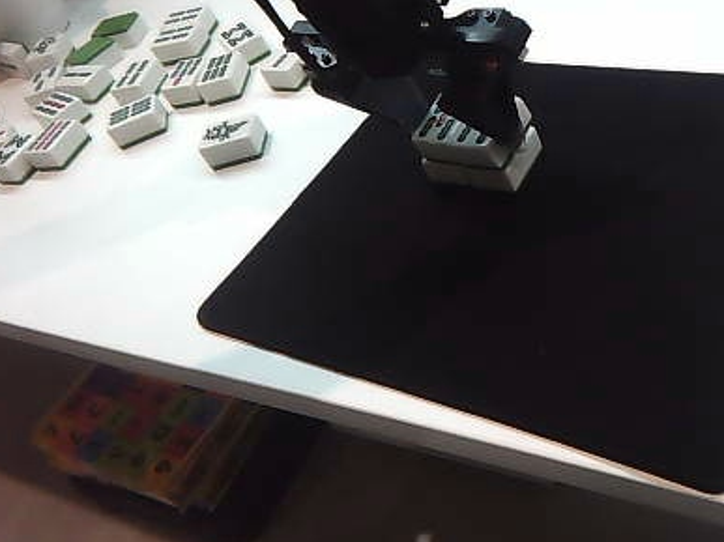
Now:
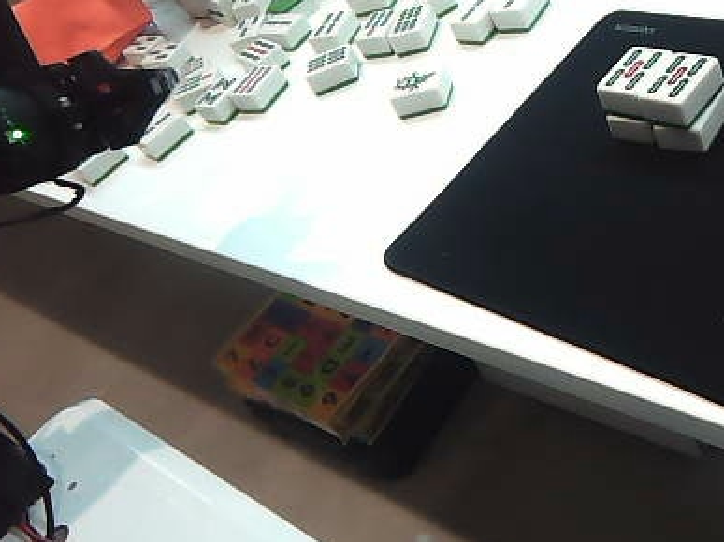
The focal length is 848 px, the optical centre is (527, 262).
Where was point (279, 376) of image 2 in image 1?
[105, 448]
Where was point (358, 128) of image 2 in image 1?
[167, 181]
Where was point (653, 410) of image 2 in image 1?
[477, 449]
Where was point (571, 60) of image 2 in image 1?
hidden
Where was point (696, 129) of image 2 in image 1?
[506, 172]
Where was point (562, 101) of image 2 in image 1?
[380, 146]
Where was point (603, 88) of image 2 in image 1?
[416, 138]
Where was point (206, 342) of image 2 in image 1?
[22, 418]
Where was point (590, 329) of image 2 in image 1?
[412, 374]
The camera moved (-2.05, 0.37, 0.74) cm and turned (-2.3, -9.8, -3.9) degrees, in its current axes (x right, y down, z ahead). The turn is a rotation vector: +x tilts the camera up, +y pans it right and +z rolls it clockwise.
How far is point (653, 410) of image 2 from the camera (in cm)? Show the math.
Same point in image 1: (477, 449)
Lens distortion: small
Without the rotation = (477, 449) rotated by (2.3, 9.8, 3.9) degrees = (611, 415)
Shift in x = 611 - 653 = -42 px
Pixels from centre = 611 - 527 = 84 px
Depth = (focal length * move right - pixels from centre * move ahead) / shift = (848 * (-2.05) - 84 * 0.74) / (-42) = (-1738.4 - 62.16) / (-42) = -1800.56 / (-42) = 42.9 cm
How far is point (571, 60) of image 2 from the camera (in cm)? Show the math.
Same point in image 1: hidden, so can't triangulate
Depth ≈ 65.5 cm
